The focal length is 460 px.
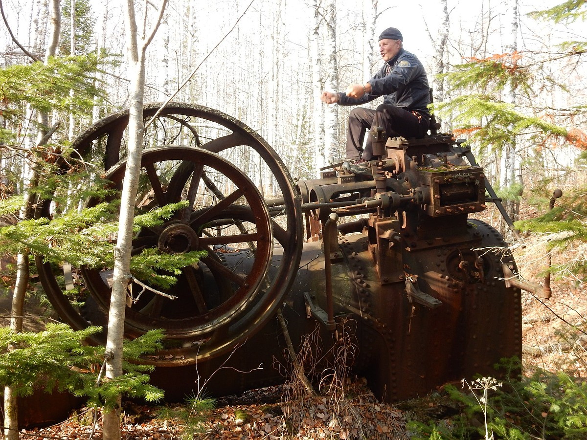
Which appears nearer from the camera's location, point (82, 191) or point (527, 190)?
point (82, 191)

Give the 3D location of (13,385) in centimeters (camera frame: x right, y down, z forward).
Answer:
(-138, 81, 227)

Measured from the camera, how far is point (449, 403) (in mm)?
4297

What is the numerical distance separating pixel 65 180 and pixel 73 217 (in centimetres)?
48

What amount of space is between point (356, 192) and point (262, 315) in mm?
1772

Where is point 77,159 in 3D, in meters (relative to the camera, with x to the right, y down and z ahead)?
(-1.37, -0.38, 2.91)

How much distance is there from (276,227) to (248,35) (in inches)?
1077

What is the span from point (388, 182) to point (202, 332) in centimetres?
226

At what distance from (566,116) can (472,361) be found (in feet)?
7.70

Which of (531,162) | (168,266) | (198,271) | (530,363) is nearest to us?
(168,266)

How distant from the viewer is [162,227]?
127 inches

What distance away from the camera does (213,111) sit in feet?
10.5

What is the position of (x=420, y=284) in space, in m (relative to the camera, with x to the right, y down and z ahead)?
(1.15, 0.59, 4.17)

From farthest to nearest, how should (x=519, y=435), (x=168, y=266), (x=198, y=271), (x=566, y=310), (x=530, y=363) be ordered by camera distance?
(x=566, y=310) → (x=530, y=363) → (x=198, y=271) → (x=519, y=435) → (x=168, y=266)

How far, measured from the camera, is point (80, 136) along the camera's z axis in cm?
293

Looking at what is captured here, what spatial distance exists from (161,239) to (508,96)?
39.4ft

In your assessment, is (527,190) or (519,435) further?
(527,190)

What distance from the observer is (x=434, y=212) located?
404 centimetres

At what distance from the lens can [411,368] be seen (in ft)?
13.7

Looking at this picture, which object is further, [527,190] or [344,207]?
[527,190]

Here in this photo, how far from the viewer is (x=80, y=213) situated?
243 cm

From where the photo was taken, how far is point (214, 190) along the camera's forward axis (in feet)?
12.8

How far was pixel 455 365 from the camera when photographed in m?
4.35
